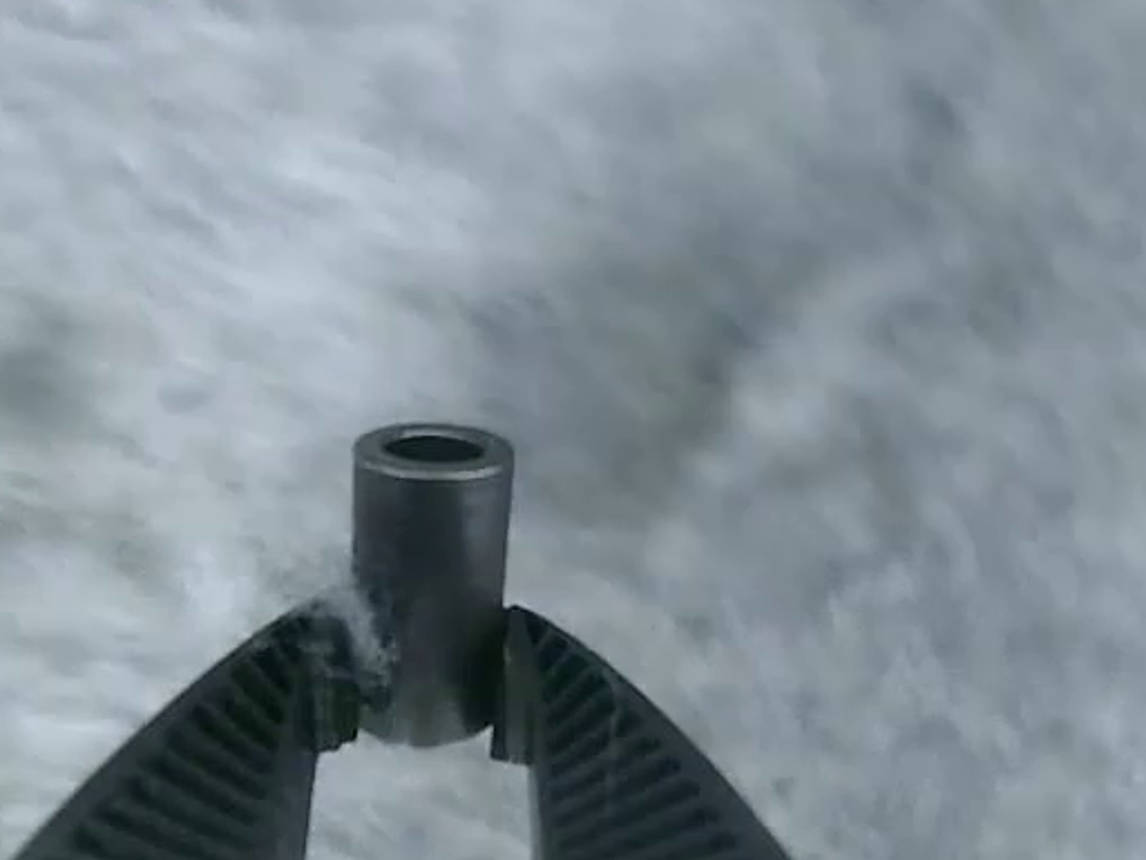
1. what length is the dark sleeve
approximately 3.8 cm
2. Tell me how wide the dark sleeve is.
approximately 1.7 cm
